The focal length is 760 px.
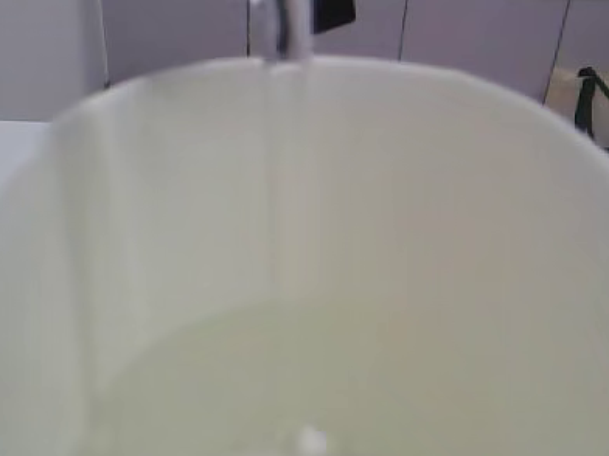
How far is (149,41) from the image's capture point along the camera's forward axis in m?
1.983

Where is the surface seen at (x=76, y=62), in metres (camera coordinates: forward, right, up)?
(1.731, -0.519, 0.377)

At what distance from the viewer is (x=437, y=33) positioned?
1935 mm

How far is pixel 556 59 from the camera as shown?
203.4 cm

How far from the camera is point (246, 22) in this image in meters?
1.976

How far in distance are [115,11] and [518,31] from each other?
3.349 ft

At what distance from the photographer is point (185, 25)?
1.968 metres

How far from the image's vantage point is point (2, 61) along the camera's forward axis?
1290 millimetres

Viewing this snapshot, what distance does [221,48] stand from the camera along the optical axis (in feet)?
6.590

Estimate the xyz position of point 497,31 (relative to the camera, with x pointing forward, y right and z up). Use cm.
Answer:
(196.0, 48.7, 49.6)

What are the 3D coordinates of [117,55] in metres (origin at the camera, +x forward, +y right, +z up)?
(1.995, -0.491, 0.454)

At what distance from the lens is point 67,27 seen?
165.4cm

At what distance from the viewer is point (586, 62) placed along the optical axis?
80.91 inches
